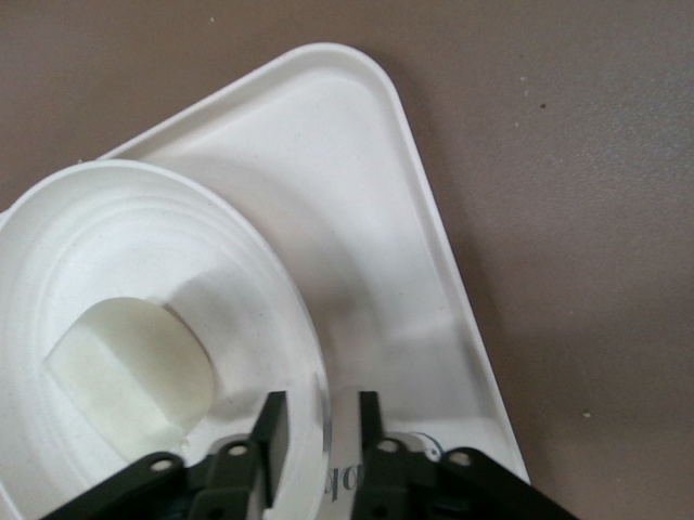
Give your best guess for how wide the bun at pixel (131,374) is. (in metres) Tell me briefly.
Edge to edge, the bun at pixel (131,374) spans 0.060 meters.
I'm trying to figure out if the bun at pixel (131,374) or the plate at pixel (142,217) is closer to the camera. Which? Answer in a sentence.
Out of the bun at pixel (131,374) and the plate at pixel (142,217), closest to the camera is the bun.
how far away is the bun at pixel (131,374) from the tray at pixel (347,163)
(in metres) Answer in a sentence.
The estimated distance from the bun at pixel (131,374) to the tray at pixel (347,163) is 0.113 meters.
